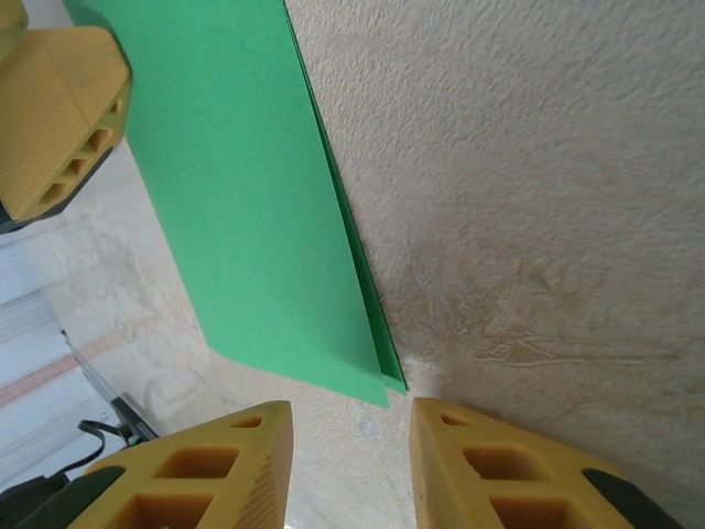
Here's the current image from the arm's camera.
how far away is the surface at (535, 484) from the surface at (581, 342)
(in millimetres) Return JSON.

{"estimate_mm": 22}

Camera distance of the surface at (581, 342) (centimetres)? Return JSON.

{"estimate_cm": 6.5}

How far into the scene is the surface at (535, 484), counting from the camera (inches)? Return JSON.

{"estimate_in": 2.4}

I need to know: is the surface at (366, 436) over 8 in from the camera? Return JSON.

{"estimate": false}

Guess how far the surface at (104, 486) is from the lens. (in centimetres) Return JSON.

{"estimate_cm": 6.0}

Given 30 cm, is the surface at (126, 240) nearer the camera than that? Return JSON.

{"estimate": true}

